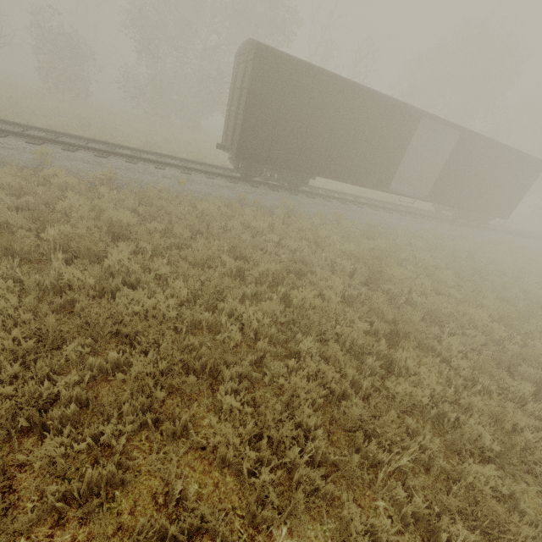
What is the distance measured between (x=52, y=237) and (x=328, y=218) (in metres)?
9.57

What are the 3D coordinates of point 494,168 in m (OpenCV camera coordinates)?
(12.50, -5.74, 15.12)

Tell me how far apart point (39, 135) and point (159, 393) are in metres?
12.3

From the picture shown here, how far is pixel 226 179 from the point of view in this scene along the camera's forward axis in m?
12.0

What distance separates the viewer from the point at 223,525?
2430mm

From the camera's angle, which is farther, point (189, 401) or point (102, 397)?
point (189, 401)

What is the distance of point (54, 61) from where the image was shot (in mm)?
20766

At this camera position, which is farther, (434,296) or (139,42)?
(139,42)

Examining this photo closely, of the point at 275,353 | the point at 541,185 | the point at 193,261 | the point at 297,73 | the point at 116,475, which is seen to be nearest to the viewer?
the point at 116,475

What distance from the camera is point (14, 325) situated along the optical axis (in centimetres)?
373

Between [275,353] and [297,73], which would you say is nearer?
[275,353]

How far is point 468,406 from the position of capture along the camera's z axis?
4559 mm

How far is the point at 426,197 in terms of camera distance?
48.3 ft

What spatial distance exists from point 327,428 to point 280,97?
10.6 meters

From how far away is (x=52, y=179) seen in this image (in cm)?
752

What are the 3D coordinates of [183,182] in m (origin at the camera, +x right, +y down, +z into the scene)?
(-3.27, -3.31, 10.12)

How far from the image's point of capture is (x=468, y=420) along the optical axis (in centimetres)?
432

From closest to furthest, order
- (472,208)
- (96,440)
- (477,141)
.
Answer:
(96,440)
(477,141)
(472,208)

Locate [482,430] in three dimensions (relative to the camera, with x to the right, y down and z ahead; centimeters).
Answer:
(307, 232, 393)

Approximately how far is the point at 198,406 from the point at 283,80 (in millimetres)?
10660

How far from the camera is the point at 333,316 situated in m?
5.78

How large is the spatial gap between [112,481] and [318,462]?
216 centimetres

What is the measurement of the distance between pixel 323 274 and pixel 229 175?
23.5ft
